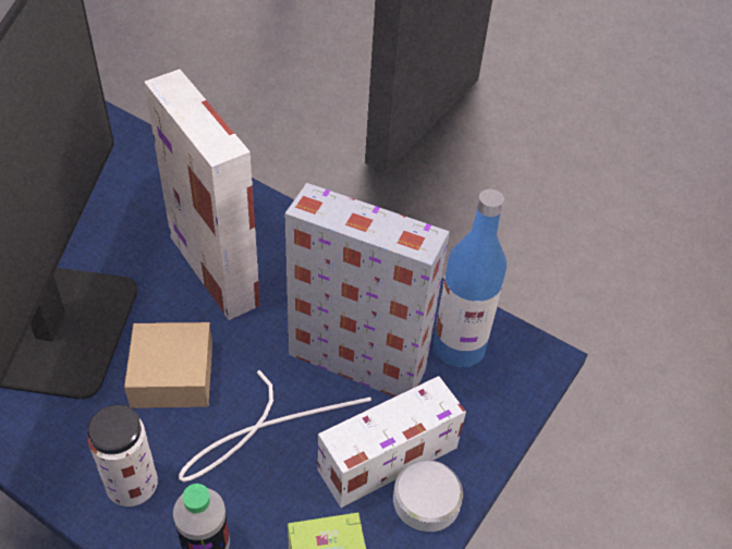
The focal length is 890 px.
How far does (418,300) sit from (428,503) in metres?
0.254

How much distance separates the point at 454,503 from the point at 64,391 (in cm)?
54.7

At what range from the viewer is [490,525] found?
6.799 ft

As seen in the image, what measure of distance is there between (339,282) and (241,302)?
244 mm

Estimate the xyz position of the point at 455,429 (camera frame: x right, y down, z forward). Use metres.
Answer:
(0.115, 0.199, 1.150)

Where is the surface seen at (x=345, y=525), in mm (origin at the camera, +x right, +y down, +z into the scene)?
(-20, 251, 893)

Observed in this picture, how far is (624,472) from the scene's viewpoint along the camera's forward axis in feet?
7.158

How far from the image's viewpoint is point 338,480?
3.585 feet

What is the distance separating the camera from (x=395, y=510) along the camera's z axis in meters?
1.127

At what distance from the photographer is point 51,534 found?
6.554ft

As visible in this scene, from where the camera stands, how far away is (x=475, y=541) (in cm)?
204.4

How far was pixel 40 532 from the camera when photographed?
1.999 m

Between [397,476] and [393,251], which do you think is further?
[397,476]

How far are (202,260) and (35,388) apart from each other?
0.963ft

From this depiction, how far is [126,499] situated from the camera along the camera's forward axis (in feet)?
3.592

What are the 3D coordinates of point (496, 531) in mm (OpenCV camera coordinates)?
(298, 589, 2065)

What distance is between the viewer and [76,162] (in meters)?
1.242

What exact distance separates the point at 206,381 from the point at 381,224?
1.118 ft

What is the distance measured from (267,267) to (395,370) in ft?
1.002
